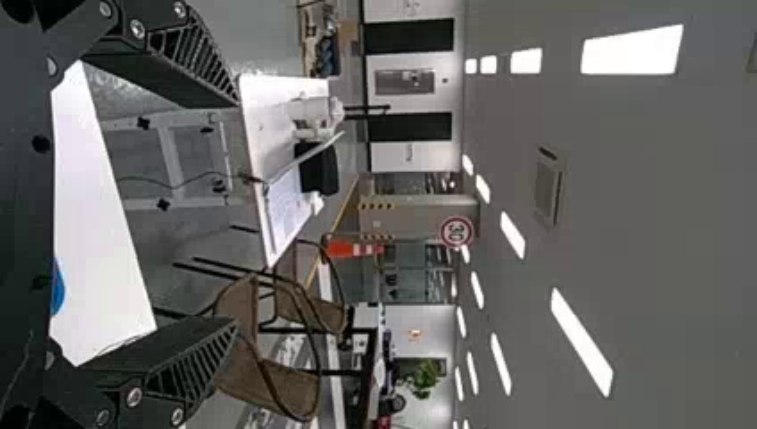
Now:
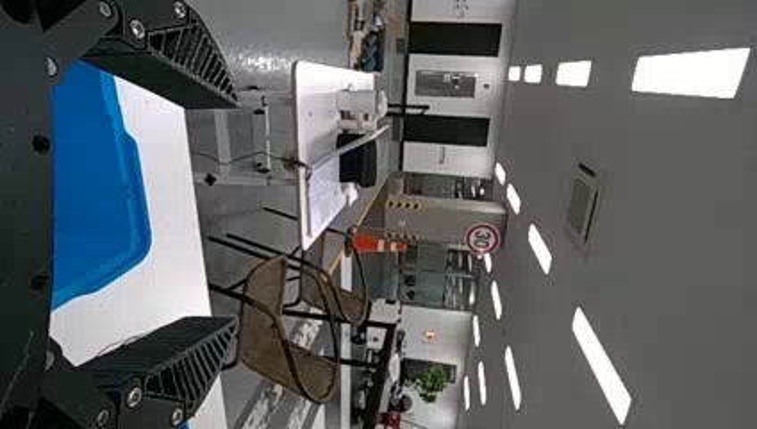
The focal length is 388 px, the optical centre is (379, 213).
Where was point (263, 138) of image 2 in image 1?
[216, 156]
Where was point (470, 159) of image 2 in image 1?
[437, 154]
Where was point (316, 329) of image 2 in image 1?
[300, 342]
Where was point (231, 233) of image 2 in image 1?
[197, 256]
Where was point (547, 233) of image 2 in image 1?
[518, 219]
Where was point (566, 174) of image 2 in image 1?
[530, 159]
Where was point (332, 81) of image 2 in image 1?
[282, 91]
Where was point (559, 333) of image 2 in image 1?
[539, 315]
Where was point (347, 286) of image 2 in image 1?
[327, 295]
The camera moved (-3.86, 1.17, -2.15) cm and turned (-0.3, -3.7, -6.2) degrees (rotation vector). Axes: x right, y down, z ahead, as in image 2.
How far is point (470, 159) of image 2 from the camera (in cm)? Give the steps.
Same point in image 1: (437, 154)
Lens distortion: small
With the camera's turn undone = (437, 154) rotated by (0.3, 3.7, 6.2) degrees = (469, 159)
Parallax in x = 469 - 470 = -1 px, too small to triangulate
Depth: about 988.5 cm
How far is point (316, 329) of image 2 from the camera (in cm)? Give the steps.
Same point in image 1: (300, 342)
Lens distortion: small
With the camera's turn undone = (300, 342) rotated by (0.3, 3.7, 6.2) degrees = (313, 330)
Parallax in x = 313 - 316 = -3 px, too small to triangulate
Depth: about 416.9 cm
